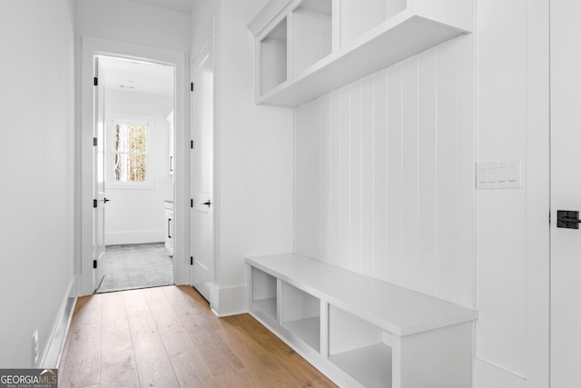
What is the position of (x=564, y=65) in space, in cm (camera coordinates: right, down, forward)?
(96, -45, 128)

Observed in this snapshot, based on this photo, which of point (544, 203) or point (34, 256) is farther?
point (34, 256)

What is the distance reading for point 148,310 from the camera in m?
2.95

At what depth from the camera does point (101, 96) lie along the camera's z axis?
3832 millimetres

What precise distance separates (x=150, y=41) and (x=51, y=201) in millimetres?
2341

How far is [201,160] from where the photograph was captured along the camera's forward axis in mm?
3467

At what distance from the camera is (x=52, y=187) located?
207cm

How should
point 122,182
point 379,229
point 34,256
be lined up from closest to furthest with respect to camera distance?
point 34,256
point 379,229
point 122,182

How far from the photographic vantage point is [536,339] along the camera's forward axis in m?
1.36

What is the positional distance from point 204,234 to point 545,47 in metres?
2.83

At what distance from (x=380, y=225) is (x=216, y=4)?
2.25 m

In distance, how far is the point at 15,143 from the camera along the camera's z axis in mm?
1308

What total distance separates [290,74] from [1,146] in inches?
66.7

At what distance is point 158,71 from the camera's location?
5582 mm

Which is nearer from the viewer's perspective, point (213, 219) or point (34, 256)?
point (34, 256)

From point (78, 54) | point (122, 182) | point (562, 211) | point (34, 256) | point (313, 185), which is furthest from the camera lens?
point (122, 182)

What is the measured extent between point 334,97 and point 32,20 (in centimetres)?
170

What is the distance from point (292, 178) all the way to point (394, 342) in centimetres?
183

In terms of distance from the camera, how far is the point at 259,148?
296 centimetres

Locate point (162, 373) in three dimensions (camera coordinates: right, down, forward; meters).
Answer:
(-0.67, 0.95, 1.92)

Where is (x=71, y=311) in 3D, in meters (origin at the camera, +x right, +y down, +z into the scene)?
(-1.74, 0.93, 2.87)

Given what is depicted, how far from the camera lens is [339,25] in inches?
74.7

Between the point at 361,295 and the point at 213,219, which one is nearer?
the point at 361,295
